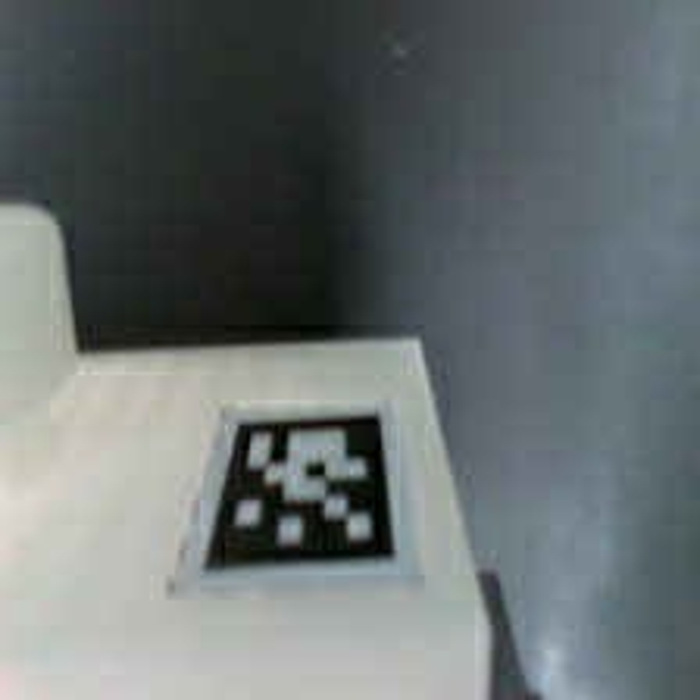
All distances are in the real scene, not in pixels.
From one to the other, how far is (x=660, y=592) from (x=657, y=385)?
3.1cm

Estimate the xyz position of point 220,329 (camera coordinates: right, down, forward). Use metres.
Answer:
(-0.028, -0.002, 0.103)

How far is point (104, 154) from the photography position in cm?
9.5

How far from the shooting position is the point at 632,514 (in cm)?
11.3

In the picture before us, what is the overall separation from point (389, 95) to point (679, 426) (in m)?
0.076

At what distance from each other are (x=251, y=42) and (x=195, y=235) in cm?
2.4

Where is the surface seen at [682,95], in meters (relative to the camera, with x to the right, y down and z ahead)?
(0.062, -0.027, 0.094)

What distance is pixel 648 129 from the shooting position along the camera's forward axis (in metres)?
0.095

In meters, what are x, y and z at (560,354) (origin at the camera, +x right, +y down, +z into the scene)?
(0.043, 0.001, 0.104)

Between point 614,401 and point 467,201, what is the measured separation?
42 millimetres

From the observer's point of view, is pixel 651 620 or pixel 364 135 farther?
pixel 651 620

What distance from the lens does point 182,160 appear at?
95 millimetres

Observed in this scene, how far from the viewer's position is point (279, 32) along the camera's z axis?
0.298ft

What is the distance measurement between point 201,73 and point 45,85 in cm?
2.9

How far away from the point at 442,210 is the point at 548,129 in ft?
0.071

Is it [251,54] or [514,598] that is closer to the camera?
[251,54]

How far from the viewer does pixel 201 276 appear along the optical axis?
100mm

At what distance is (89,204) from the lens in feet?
0.319

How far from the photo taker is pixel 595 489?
4.37 inches

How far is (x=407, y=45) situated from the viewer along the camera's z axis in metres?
0.091
